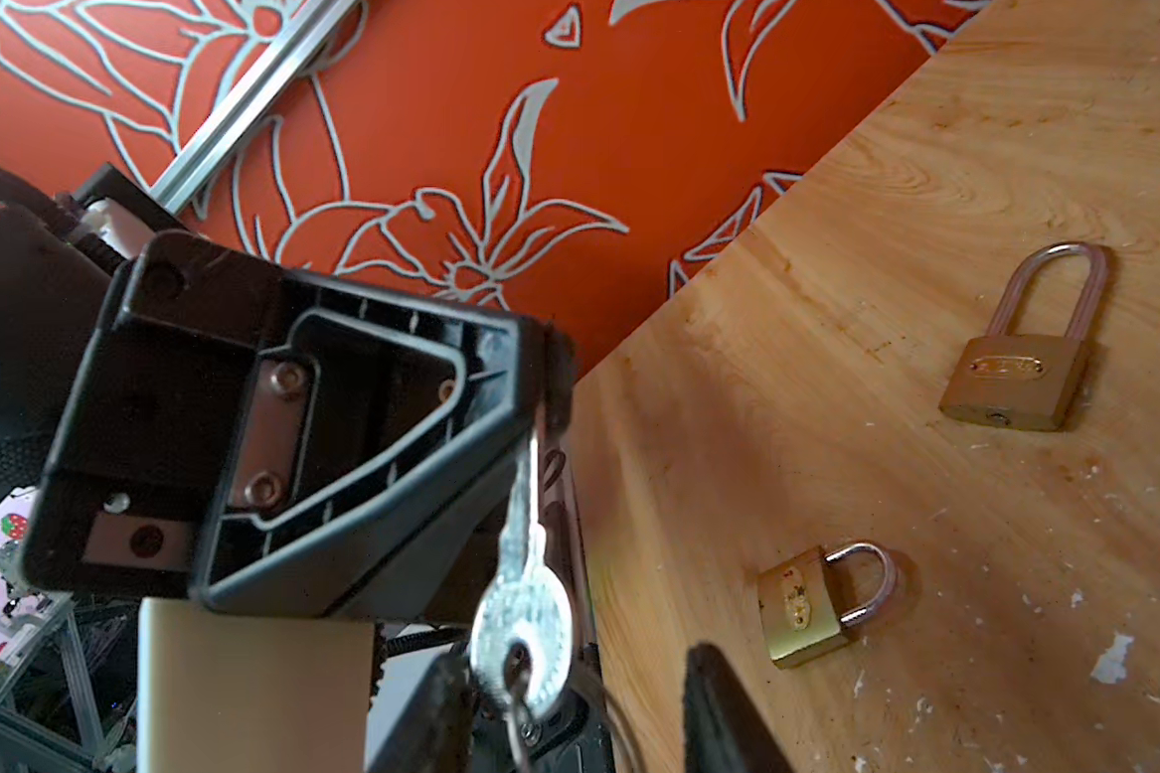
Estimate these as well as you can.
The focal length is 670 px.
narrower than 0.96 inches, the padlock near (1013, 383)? No
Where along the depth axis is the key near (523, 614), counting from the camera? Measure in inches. 3 inches
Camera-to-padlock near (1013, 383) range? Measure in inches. 13 inches
